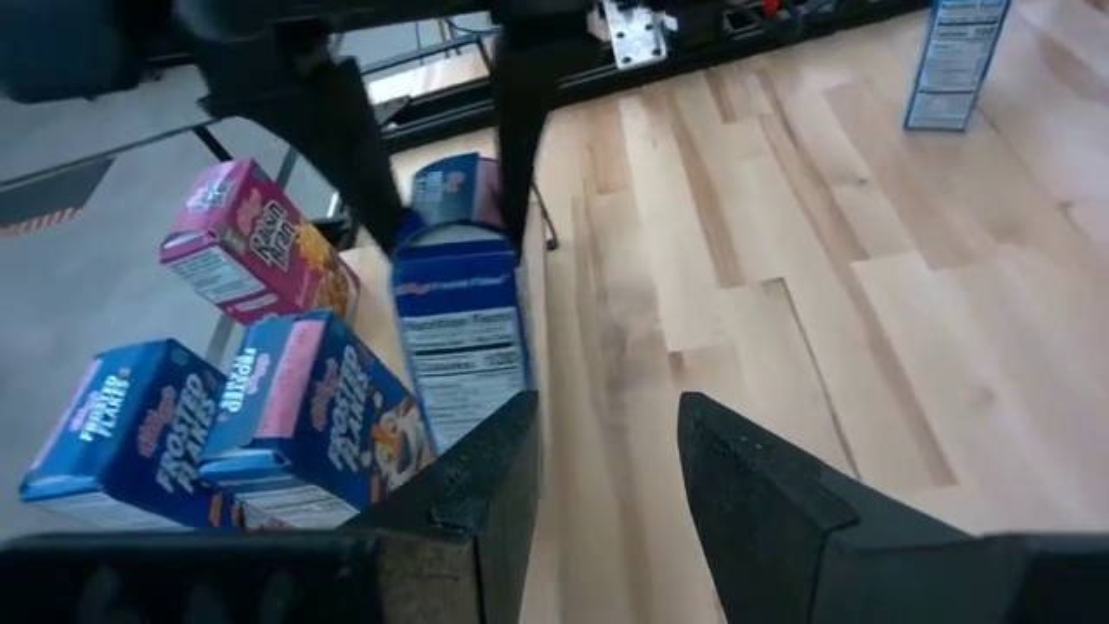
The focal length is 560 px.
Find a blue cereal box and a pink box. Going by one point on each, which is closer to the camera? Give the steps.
Blue cereal box: at (321, 441), depth: about 21.9 cm
Pink box: at (252, 253), depth: about 32.2 cm
Compare the depths: 21.9 < 32.2
Answer: blue cereal box
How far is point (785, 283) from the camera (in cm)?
38.1
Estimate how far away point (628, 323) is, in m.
0.398
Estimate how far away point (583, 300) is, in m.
0.421
